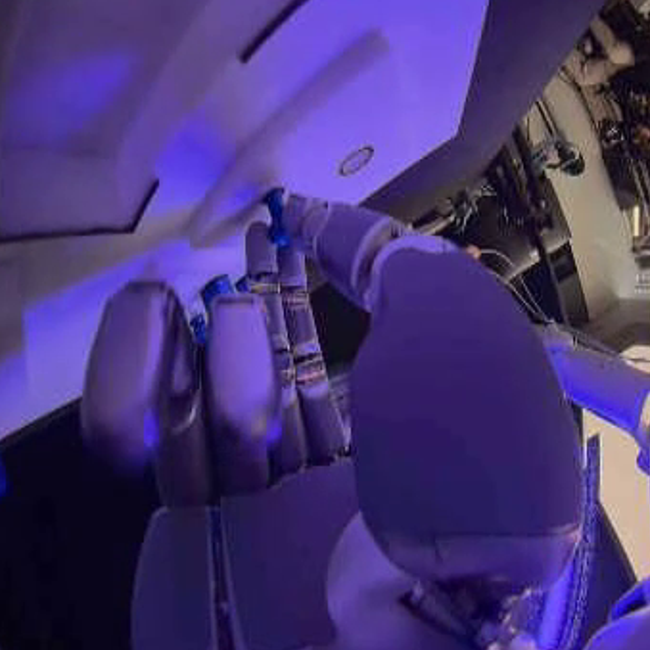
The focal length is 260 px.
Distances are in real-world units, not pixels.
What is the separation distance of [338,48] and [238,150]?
45 mm

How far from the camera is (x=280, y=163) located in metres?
0.10

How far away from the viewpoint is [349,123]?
106 millimetres

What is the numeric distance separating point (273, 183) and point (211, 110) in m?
0.05

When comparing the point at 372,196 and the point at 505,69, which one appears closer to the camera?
the point at 505,69

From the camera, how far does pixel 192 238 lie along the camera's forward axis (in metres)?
0.12

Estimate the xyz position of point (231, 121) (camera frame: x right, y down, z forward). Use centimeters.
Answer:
(-3.2, -5.2, 7.1)

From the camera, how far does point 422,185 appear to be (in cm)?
31.2

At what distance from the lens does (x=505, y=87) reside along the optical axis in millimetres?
141

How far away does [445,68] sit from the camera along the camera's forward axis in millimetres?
96

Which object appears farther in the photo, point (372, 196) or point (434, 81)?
point (372, 196)

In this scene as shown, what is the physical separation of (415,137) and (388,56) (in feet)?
0.31

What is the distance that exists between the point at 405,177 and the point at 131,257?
243mm

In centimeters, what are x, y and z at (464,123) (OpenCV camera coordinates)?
(12.2, -14.4, 18.0)

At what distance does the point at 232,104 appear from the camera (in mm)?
65

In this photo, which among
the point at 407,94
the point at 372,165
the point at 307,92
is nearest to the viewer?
the point at 307,92

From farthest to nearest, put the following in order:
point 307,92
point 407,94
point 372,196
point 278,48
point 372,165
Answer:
point 372,196 → point 372,165 → point 407,94 → point 307,92 → point 278,48

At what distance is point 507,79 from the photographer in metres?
0.13

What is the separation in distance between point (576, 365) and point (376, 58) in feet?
1.82

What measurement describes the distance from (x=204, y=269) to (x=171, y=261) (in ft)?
0.10

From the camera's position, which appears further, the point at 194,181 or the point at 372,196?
the point at 372,196

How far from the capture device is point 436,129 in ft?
0.53

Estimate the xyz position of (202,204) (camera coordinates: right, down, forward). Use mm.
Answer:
(-53, -41, 100)
